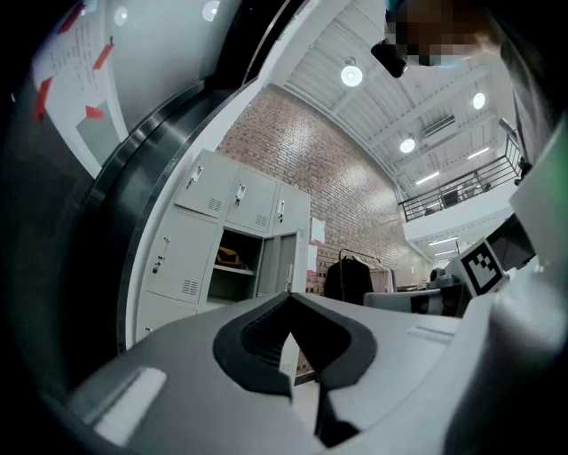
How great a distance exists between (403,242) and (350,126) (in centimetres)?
400.3

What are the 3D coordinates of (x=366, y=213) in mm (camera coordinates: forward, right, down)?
(2402, 1607, -243)

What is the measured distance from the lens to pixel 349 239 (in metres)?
1.871

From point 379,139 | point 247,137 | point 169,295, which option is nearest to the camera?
point 169,295

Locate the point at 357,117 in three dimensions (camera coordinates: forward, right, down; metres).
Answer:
(3.337, 2.329, -3.522)

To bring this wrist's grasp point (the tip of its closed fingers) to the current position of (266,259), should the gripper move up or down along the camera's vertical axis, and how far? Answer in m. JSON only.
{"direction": "down", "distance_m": 0.132}

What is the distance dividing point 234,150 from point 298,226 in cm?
118.6

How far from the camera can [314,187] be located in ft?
5.999

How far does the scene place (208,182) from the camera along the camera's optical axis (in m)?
0.716

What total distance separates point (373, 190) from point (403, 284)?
8.344 feet

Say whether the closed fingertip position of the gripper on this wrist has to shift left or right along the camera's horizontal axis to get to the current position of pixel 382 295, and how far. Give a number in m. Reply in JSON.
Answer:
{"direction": "right", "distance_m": 0.121}

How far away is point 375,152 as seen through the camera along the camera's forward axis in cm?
405.4

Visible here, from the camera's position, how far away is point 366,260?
1.497m

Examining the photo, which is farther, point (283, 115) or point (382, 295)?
point (283, 115)

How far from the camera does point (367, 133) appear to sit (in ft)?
12.128

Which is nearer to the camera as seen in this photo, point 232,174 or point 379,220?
point 232,174

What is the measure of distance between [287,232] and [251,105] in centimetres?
238.2

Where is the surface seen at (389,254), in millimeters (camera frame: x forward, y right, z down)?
(2480, 2274, 629)

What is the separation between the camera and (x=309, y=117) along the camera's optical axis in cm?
260.1

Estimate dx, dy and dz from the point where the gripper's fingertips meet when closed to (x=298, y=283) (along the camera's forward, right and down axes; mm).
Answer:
(709, 76, 314)

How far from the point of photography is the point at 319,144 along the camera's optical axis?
2.326 meters

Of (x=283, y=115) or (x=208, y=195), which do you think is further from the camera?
(x=283, y=115)

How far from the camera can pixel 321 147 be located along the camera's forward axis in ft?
7.672

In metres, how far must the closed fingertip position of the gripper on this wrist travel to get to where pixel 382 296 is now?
0.132

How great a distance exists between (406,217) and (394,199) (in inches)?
29.65

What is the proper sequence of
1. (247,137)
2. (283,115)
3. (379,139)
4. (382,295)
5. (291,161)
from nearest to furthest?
(382,295)
(247,137)
(291,161)
(283,115)
(379,139)

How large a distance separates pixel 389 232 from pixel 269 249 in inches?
129.64
